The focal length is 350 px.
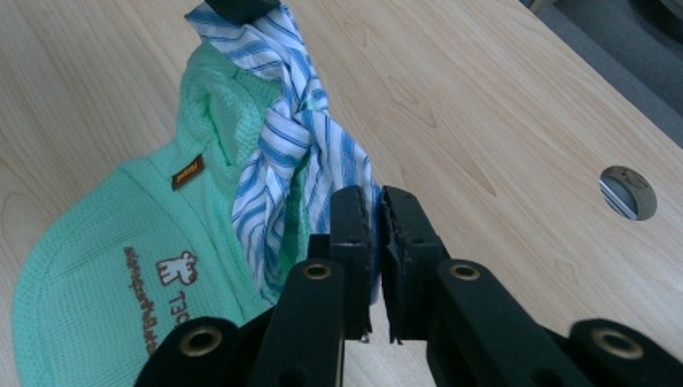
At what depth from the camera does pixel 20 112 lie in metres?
0.25

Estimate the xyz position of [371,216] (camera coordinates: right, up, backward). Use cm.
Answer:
(0.8, -0.6, -9.3)

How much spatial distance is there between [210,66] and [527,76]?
293 millimetres

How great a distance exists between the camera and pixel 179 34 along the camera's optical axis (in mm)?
291

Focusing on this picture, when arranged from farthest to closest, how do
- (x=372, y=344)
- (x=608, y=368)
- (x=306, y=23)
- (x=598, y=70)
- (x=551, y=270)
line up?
(x=598, y=70), (x=306, y=23), (x=551, y=270), (x=372, y=344), (x=608, y=368)

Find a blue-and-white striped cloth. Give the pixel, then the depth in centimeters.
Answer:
(298,152), 10.3 centimeters

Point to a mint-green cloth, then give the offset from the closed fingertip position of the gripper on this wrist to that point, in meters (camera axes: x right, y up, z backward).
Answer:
[121,249], offset (-0.147, -0.029, -0.106)

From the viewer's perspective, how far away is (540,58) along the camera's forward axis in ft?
1.09

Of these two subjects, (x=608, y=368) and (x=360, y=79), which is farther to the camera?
(x=360, y=79)

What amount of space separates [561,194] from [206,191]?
26.7 centimetres

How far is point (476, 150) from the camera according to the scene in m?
0.28

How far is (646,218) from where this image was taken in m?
0.28

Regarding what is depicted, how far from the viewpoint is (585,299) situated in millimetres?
244

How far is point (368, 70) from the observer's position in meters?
0.30

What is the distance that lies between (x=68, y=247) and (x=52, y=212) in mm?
28

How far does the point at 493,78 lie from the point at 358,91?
0.13m

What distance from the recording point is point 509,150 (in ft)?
0.94

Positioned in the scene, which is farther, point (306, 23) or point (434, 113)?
point (306, 23)

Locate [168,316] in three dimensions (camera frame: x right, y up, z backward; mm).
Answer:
(-101, -73, -205)
